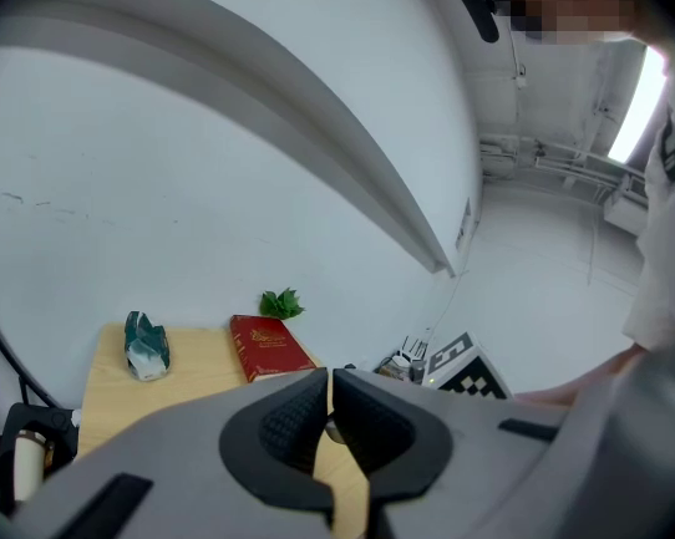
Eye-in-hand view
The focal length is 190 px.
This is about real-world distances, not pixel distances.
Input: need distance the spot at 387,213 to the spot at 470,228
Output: Looks like 1.918 m.
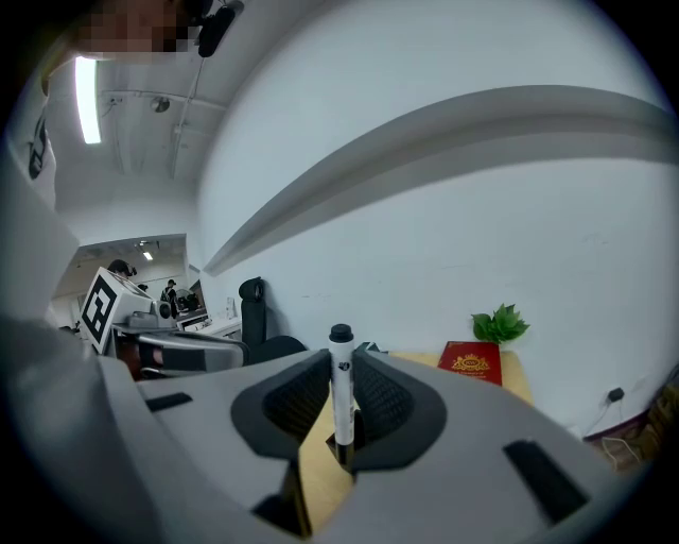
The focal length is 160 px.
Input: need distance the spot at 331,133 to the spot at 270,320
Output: Looks like 1.281 m.
